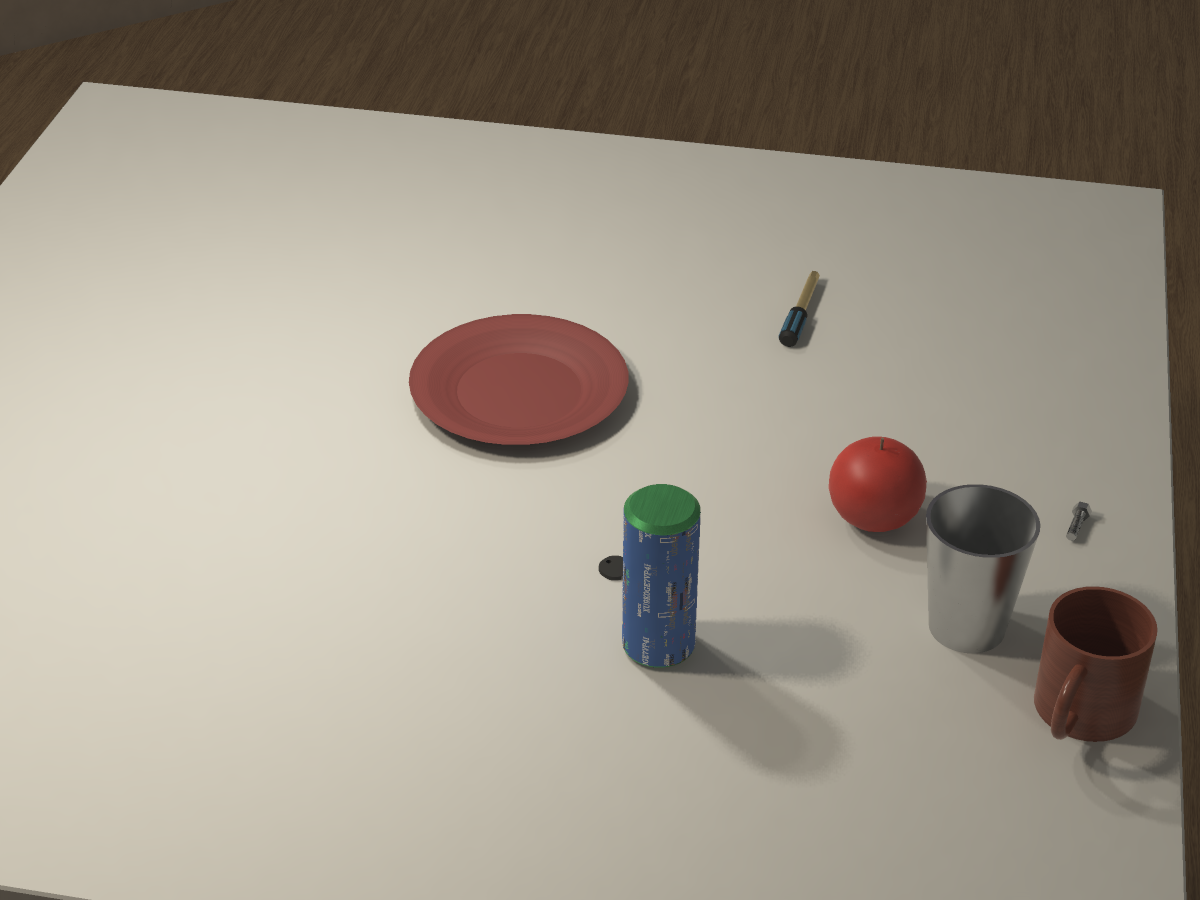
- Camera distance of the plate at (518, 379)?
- 1.77 meters.
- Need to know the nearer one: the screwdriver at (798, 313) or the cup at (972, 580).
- The cup.
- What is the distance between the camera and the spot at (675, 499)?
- 1.44 meters.
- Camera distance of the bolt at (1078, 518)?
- 1.62 meters.
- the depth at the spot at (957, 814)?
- 1.39 meters.
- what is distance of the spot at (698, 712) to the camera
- 1.47 meters.
